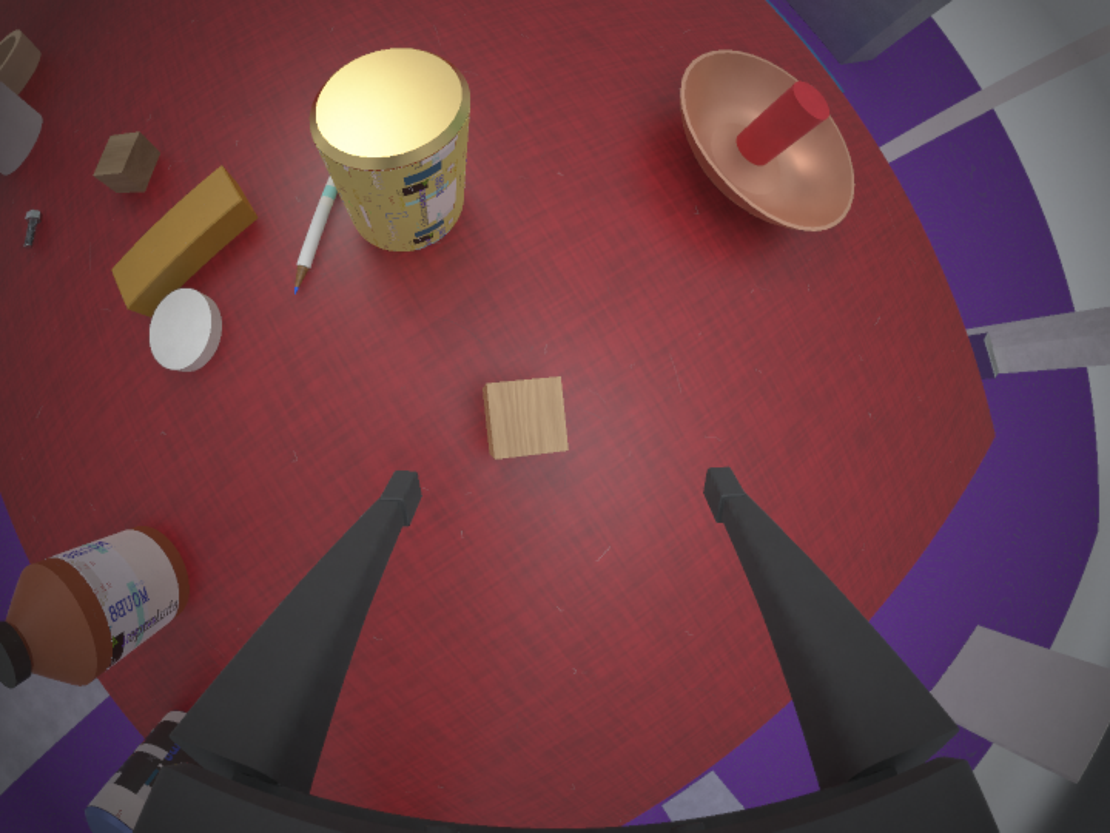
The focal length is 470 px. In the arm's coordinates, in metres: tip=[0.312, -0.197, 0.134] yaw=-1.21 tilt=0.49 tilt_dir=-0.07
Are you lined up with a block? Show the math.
Block: pixel (182, 241)
Where the gripper would land: (516, 456)
Offset right in the picture: about -0.216 m
Offset up in the picture: about 0.135 m
Picture right, in the arm's axes = (cos(yaw), sin(yaw)) = (cos(-1.21), sin(-1.21)) = (0.353, -0.936)
Picture up, in the arm's axes = (-sin(yaw), cos(yaw)) = (0.936, 0.353)
Move = offset right * picture right + offset up * picture up = -0.216 * (0.353, -0.936) + 0.135 * (0.936, 0.353) = (0.050, 0.250) m
New position = tip + move = (0.312, -0.197) + (0.050, 0.250) = (0.362, 0.053) m
Length of the move = sqrt(0.050^2 + 0.250^2) = 0.255 m
Lined up (within 0.02 m)? 0.255 >= 0.02, so no
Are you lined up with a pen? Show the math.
Pen: pixel (315, 232)
Where the gripper would land: (516, 456)
Offset right in the picture: about -0.129 m
Offset up in the picture: about 0.140 m
Picture right, in the arm's axes = (cos(yaw), sin(yaw)) = (cos(-1.21), sin(-1.21)) = (0.353, -0.936)
Picture up, in the arm's axes = (-sin(yaw), cos(yaw)) = (0.936, 0.353)
Move = offset right * picture right + offset up * picture up = -0.129 * (0.353, -0.936) + 0.140 * (0.936, 0.353) = (0.086, 0.170) m
New position = tip + move = (0.312, -0.197) + (0.086, 0.170) = (0.398, -0.027) m
Length of the move = sqrt(0.086^2 + 0.170^2) = 0.191 m
Lined up (within 0.02 m)? 0.191 >= 0.02, so no
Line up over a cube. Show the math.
Cube: pixel (524, 417)
Where the gripper would land: (516, 456)
Offset right in the picture: about -0.001 m
Offset up in the picture: about 0.024 m
Picture right, in the arm's axes = (cos(yaw), sin(yaw)) = (cos(-1.21), sin(-1.21)) = (0.353, -0.936)
Picture up, in the arm's axes = (-sin(yaw), cos(yaw)) = (0.936, 0.353)
Move = offset right * picture right + offset up * picture up = -0.001 * (0.353, -0.936) + 0.024 * (0.936, 0.353) = (0.022, 0.009) m
New position = tip + move = (0.312, -0.197) + (0.022, 0.009) = (0.334, -0.188) m
Length of the move = sqrt(0.022^2 + 0.009^2) = 0.024 m
Lined up before the move (within 0.02 m)? 0.024 >= 0.02, so no
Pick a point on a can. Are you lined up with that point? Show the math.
Can: pixel (396, 144)
Where the gripper would land: (516, 456)
Offset right in the picture: about -0.065 m
Offset up in the picture: about 0.138 m
Picture right, in the arm's axes = (cos(yaw), sin(yaw)) = (cos(-1.21), sin(-1.21)) = (0.353, -0.936)
Picture up, in the arm's axes = (-sin(yaw), cos(yaw)) = (0.936, 0.353)
Move = offset right * picture right + offset up * picture up = -0.065 * (0.353, -0.936) + 0.138 * (0.936, 0.353) = (0.106, 0.110) m
New position = tip + move = (0.312, -0.197) + (0.106, 0.110) = (0.418, -0.087) m
Length of the move = sqrt(0.106^2 + 0.110^2) = 0.153 m
Lined up (within 0.02 m)? 0.153 >= 0.02, so no
